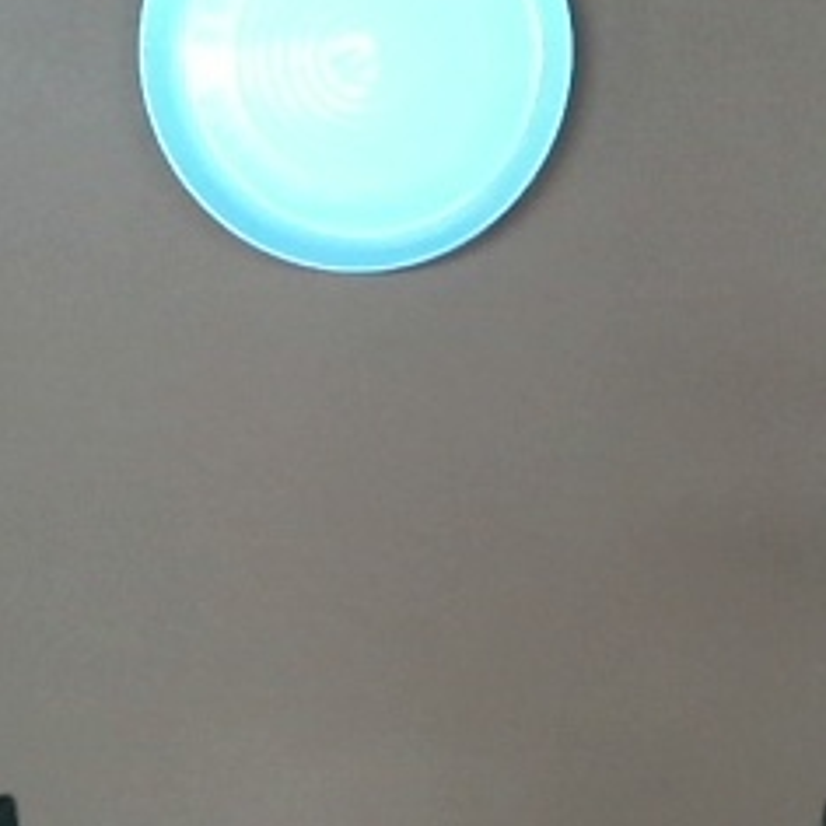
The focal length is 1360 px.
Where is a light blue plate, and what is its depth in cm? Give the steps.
Pixel: (358, 19)
Edge pixels: (141, 50), (572, 50)
Apparent size = 572 - 141 = 431 px
Physical size ≈ 18.7 cm
Distance = focal length * physical size / apparent size = 1360 * 18.7 / 431 = 59.0 cm
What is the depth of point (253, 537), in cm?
62.8
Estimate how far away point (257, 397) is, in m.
0.62
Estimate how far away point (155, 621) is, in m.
0.64
